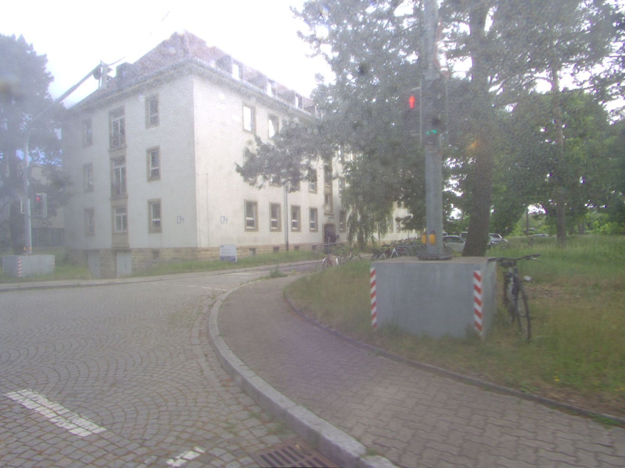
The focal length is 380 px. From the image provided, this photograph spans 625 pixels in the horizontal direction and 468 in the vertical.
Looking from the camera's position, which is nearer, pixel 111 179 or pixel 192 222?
pixel 192 222

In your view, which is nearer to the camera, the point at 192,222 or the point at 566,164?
the point at 566,164

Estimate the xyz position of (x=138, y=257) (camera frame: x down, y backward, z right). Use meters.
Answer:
(1.60, -26.94, -12.49)

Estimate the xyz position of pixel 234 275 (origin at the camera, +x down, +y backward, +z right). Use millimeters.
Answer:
(1726, -16357, -3375)

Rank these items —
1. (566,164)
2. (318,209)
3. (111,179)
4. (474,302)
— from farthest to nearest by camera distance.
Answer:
(318,209)
(111,179)
(566,164)
(474,302)

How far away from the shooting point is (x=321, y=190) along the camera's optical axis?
3709 centimetres

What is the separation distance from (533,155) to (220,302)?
27.3ft

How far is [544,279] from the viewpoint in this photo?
33.6ft

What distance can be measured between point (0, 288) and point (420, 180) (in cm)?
2253

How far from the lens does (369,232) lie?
3801 cm

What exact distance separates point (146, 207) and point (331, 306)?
2301cm

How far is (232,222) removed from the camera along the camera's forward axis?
2643cm

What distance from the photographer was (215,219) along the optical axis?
82.1ft

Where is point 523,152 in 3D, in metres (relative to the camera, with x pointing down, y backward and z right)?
(-1.97, -9.87, 5.26)

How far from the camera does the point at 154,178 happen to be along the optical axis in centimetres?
2593

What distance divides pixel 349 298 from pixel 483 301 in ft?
9.10

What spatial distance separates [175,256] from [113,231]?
7.33 m

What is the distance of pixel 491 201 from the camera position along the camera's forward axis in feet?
41.0

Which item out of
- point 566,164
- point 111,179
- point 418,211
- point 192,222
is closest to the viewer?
point 566,164

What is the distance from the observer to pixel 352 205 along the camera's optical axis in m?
38.7

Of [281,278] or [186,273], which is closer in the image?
[281,278]

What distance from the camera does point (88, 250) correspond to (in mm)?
31199

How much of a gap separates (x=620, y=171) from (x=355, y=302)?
1606 inches
